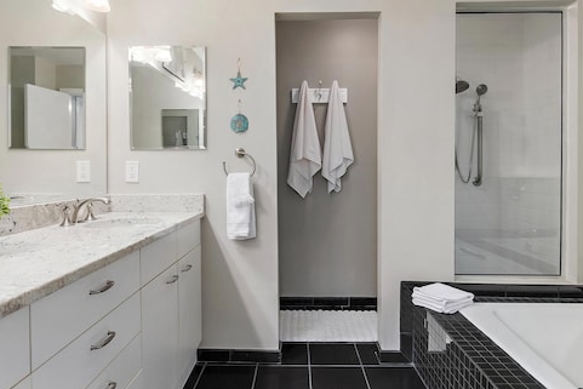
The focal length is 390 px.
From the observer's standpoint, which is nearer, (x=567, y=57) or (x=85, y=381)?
(x=85, y=381)

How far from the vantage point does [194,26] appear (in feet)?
7.62

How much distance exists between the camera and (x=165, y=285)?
1666mm

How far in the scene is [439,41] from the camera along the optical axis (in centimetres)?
234

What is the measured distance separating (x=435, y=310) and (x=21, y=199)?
6.56ft

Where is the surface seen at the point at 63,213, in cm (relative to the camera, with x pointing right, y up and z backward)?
(-112, -10, -184)

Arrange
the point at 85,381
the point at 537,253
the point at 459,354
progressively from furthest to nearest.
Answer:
the point at 537,253 → the point at 459,354 → the point at 85,381

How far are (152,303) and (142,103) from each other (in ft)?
4.39

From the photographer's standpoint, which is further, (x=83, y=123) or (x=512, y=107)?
(x=512, y=107)

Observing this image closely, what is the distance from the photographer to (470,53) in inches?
98.7

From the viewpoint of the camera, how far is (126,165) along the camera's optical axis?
7.63ft

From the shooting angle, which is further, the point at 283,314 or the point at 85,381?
the point at 283,314

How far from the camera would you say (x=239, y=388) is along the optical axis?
2.05 metres

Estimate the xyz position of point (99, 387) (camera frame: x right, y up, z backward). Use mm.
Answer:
(-549, -552, -1071)

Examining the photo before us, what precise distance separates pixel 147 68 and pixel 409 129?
64.1 inches

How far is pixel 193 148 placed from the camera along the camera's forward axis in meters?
2.33

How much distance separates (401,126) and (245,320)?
152cm

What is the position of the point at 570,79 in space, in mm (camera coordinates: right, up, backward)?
(1662, 687, -2391)

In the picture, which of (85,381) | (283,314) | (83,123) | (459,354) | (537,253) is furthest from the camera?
(283,314)

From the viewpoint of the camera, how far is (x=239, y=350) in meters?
2.36

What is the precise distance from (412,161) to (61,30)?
2.05 metres

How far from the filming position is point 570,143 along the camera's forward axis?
2393 millimetres

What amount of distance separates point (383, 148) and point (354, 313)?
147cm
